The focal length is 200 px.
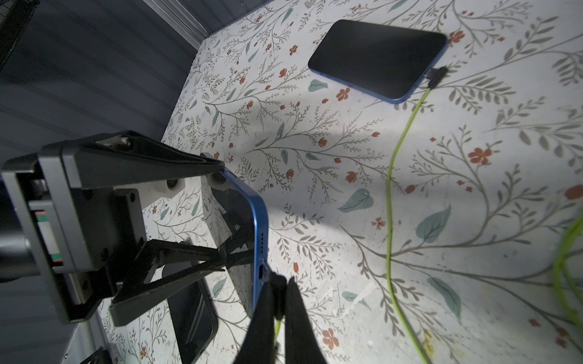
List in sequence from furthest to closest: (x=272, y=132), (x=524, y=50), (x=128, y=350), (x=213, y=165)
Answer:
(x=128, y=350)
(x=272, y=132)
(x=524, y=50)
(x=213, y=165)

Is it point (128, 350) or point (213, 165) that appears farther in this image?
point (128, 350)

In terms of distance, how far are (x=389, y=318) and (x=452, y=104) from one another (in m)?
0.174

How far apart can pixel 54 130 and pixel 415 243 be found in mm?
692

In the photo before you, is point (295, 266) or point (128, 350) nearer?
point (295, 266)

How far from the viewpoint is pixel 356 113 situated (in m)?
0.228

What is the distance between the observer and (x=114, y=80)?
1.708ft

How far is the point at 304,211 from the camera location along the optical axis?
22.8 cm

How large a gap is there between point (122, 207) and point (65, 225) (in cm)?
4.6

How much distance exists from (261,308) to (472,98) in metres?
0.218

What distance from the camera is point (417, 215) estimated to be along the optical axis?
16.5 cm

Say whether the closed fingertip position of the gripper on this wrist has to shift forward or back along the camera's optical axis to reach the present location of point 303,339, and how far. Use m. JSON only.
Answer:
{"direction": "back", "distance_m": 0.031}

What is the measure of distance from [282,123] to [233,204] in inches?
7.53

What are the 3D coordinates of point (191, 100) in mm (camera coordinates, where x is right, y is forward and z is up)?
(-230, 516, 183)

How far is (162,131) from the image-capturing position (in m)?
0.611

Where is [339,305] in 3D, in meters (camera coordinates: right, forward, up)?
(0.049, 0.178, -0.103)

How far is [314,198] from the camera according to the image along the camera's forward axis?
0.225 m

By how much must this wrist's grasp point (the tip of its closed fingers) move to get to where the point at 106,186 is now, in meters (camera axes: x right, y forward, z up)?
(-0.088, 0.007, 0.047)

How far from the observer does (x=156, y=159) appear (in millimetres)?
117

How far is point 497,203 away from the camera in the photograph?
5.55 inches

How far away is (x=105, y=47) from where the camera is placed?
503mm

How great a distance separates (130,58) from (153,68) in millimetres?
53

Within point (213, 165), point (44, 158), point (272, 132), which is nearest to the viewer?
point (44, 158)

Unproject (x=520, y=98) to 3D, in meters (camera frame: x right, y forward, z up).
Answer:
(0.176, 0.151, 0.055)

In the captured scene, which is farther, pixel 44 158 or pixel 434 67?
pixel 434 67

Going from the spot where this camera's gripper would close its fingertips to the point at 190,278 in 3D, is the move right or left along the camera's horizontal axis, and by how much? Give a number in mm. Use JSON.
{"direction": "left", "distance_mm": 66}

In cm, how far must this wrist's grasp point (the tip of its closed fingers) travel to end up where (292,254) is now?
12.7
